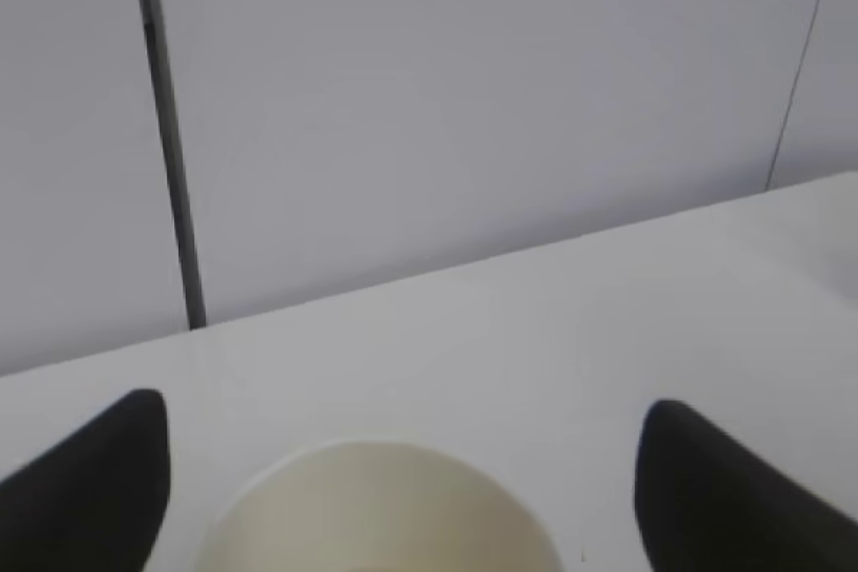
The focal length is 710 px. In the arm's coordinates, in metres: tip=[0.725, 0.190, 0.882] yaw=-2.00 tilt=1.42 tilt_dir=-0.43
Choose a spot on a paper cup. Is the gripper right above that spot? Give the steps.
Paper cup: pixel (386, 529)
Where the gripper would land: below the image
Gap right in the image ≈ -0.005 m
Gap up in the image ≈ 0.024 m
Image right, in the arm's axes = (cos(yaw), sin(yaw)) = (cos(-2.00), sin(-2.00)) = (-0.416, -0.909)
Image up, in the arm's axes = (-sin(yaw), cos(yaw)) = (0.909, -0.416)
Move = gap right × image right + gap up × image up = -0.005 × (-0.416, -0.909) + 0.024 × (0.909, -0.416) = (0.024, -0.005) m
Goal = tip + move = (0.725, 0.190) + (0.024, -0.005) = (0.749, 0.185) m
Distance to move = √(0.024² + (-0.005)²) = 0.025 m
Lined up (within 0.02 m)? 0.025 ≥ 0.02, so no
